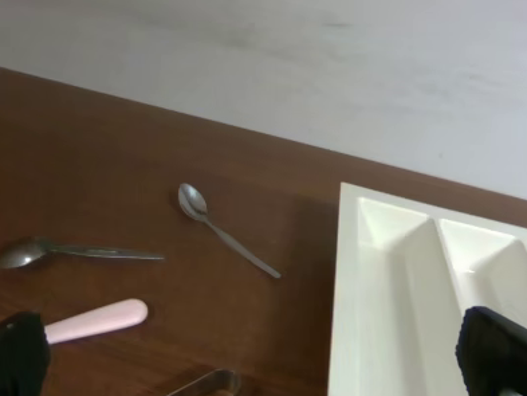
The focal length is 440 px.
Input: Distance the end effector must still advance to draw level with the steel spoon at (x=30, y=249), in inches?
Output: About 8.3 inches, forward only.
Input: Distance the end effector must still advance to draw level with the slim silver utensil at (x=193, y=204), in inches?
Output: About 12.4 inches, forward only.
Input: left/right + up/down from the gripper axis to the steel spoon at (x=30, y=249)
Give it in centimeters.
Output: The sideways and vertical offset from the gripper's axis to the steel spoon at (x=30, y=249) is 17.7 centimeters to the left and 12.7 centimeters down.
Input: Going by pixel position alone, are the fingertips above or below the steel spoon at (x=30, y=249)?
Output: The fingertips appear below the steel spoon at (x=30, y=249) in the 2D image.
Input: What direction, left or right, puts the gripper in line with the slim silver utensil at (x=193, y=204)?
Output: Should be left.
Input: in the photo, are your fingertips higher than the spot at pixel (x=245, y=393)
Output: Yes.
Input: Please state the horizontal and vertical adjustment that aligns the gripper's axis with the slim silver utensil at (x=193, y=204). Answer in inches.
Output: You'd move 2.5 inches to the left and 5.7 inches down.
